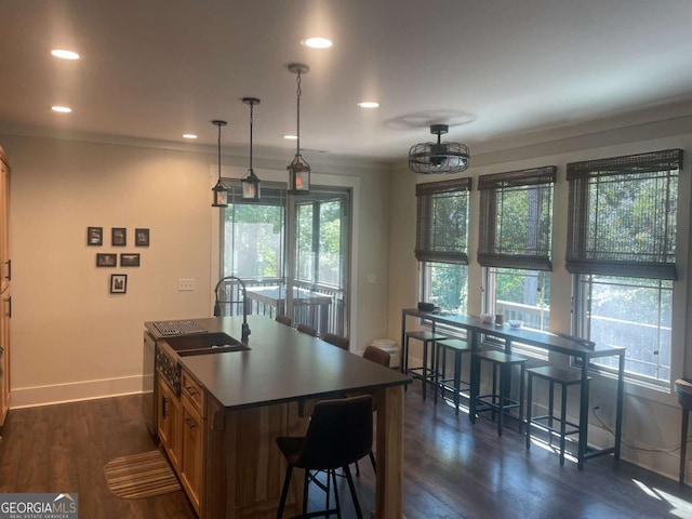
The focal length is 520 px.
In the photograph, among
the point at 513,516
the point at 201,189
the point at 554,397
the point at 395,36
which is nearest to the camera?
the point at 395,36

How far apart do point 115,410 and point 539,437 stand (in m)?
3.68

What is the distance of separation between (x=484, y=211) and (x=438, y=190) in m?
0.76

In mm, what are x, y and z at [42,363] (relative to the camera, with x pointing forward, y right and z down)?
(4785, -2794, 961)

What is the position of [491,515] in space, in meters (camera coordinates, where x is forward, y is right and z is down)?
(2.99, 0.84, 1.47)

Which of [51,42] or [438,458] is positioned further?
[438,458]

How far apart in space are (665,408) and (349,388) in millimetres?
2518

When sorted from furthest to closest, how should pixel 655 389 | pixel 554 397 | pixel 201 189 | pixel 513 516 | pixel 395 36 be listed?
pixel 201 189 → pixel 554 397 → pixel 655 389 → pixel 513 516 → pixel 395 36

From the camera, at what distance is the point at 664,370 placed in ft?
12.1

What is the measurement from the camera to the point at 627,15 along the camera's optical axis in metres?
2.17

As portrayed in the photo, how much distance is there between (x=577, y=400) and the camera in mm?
4172

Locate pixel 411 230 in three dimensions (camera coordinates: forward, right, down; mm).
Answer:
(6199, 781, -342)

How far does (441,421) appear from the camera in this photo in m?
4.53

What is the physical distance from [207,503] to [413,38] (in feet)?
7.88

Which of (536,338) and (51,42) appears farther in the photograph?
(536,338)

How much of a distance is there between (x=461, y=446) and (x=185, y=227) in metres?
3.39

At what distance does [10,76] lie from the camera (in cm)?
311

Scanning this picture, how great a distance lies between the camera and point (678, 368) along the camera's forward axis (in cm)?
353

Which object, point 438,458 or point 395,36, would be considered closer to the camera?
point 395,36

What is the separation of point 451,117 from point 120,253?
337cm

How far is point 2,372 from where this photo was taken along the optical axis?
4008 mm

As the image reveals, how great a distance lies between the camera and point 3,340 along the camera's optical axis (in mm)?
4039

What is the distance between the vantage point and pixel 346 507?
3012 millimetres
